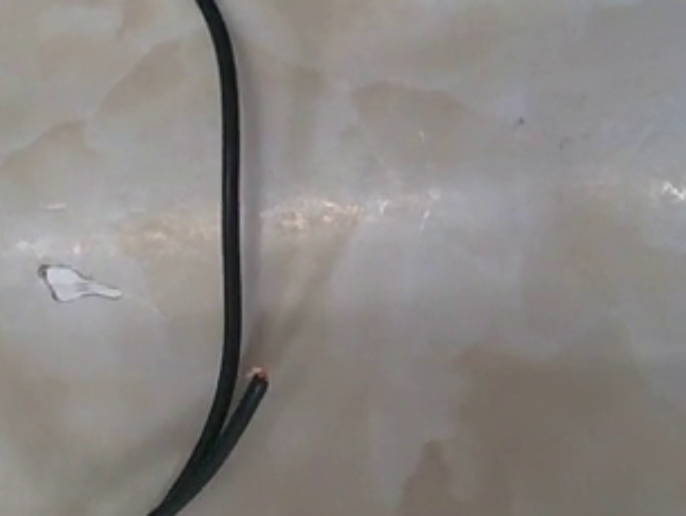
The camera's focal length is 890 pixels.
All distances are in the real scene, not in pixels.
Going straight from pixel <588, 93> to pixel <113, 283> covers 92 millimetres.
The estimated distance from pixel <669, 378> to pixel <258, 436> is 73 millimetres.
Measured from the camera, pixel <669, 378> is 151 millimetres away.
